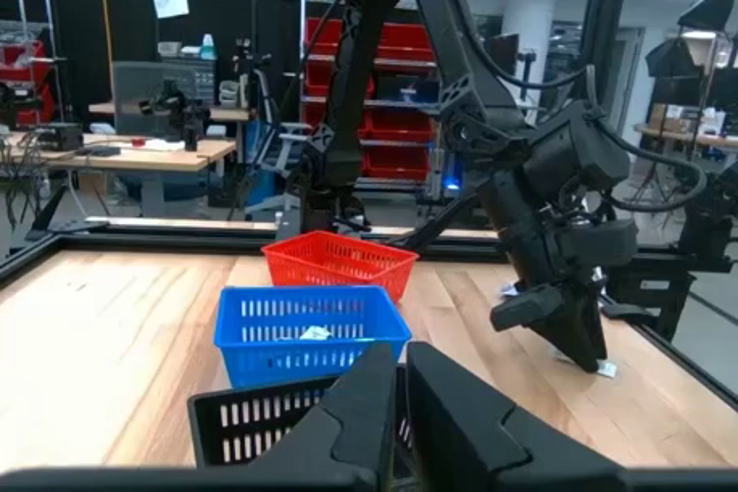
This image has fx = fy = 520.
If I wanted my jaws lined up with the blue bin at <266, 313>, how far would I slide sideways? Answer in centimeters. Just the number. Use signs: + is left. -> 9.4
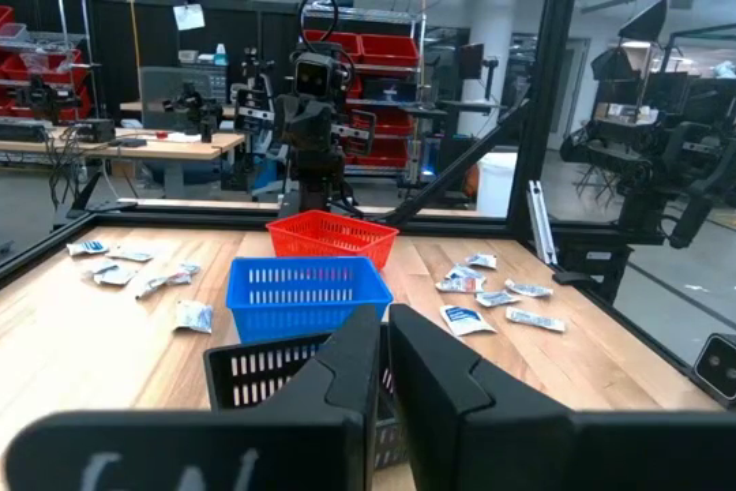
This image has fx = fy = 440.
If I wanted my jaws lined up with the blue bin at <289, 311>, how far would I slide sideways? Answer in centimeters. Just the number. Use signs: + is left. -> 6.2
